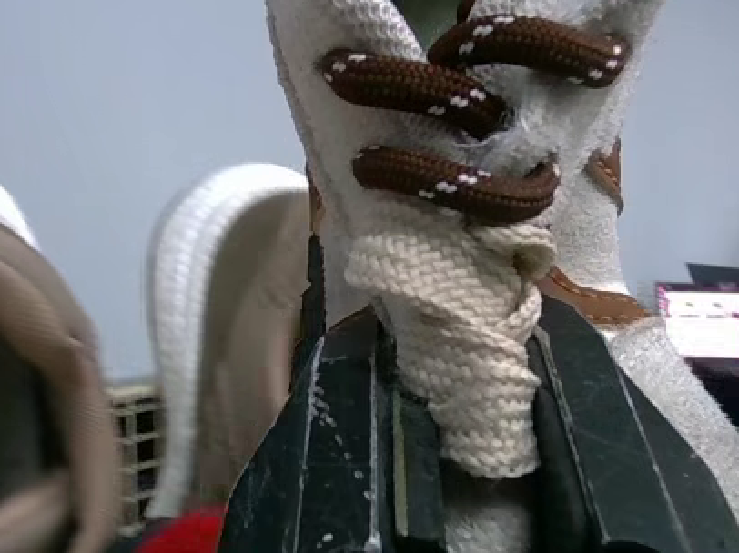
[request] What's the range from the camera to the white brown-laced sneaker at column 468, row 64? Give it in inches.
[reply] 2.8 inches
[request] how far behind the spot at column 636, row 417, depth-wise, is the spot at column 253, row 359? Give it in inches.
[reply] 6.9 inches
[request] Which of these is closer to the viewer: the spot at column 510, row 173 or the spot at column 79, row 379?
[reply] the spot at column 510, row 173
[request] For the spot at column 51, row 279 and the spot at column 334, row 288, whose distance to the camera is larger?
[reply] the spot at column 51, row 279
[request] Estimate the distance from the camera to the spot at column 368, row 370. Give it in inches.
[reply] 2.7 inches
